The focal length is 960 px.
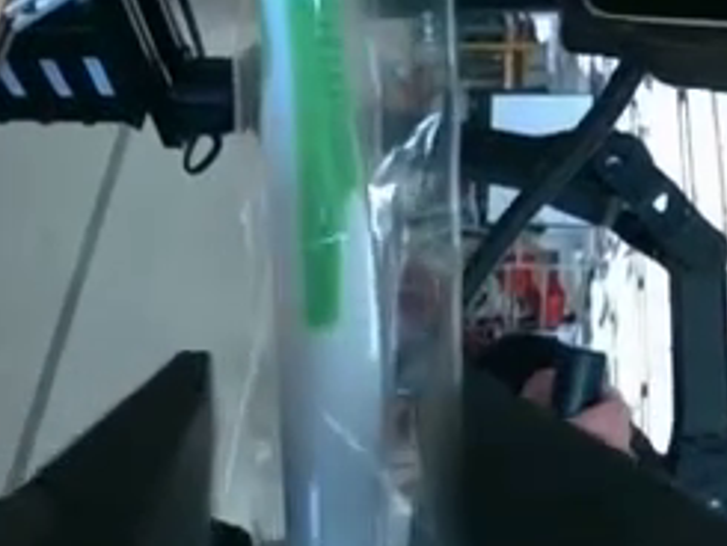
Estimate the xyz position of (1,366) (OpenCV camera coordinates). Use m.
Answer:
(-0.818, 0.212, 2.093)

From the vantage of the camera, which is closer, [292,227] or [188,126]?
[292,227]

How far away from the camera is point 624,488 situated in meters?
0.078

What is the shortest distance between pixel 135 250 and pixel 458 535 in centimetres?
276.0

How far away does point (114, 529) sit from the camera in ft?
0.218

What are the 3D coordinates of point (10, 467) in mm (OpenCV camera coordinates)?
(-819, 451, 2160)

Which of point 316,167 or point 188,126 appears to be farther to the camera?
point 188,126

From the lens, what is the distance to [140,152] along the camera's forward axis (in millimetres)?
2776

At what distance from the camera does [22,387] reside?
7.175ft

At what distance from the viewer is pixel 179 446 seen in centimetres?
8.2

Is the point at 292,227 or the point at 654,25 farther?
the point at 654,25

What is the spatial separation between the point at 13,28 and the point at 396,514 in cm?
57.0

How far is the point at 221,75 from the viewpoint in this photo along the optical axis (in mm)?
832

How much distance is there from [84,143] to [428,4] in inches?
97.10

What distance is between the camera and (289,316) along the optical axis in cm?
8.5

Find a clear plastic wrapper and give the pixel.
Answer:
(298, 72)

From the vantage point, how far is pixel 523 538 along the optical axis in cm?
8.4
